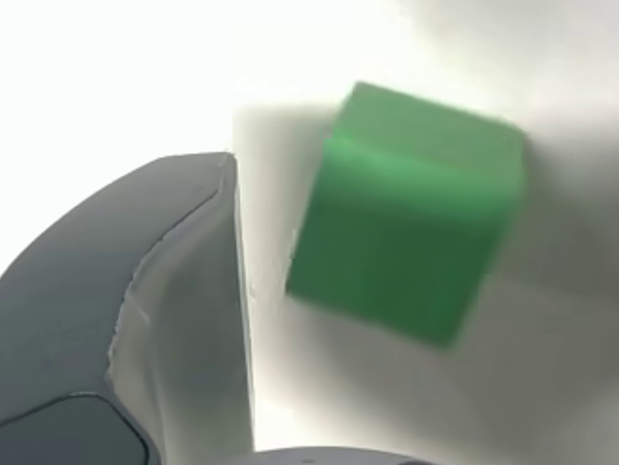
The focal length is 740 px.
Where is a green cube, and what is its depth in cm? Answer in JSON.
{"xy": [417, 190], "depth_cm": 14.5}
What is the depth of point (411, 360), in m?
0.211
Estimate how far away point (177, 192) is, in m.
0.104
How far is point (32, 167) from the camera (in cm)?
22.3
